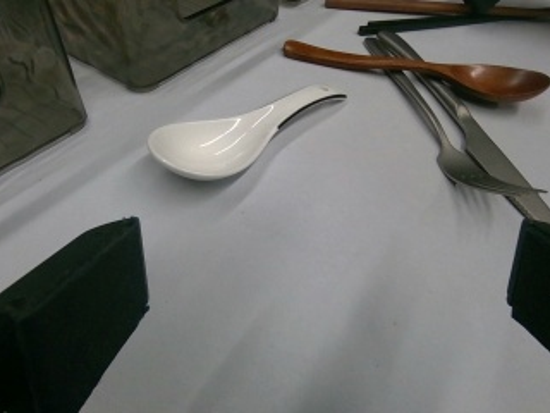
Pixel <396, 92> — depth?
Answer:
Approx. 25.2 cm
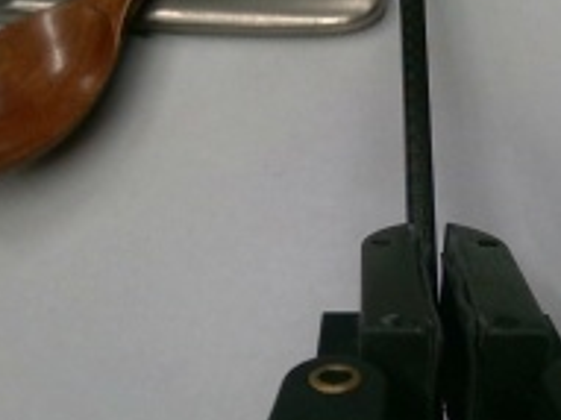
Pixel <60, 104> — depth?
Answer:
Approx. 16.5 cm
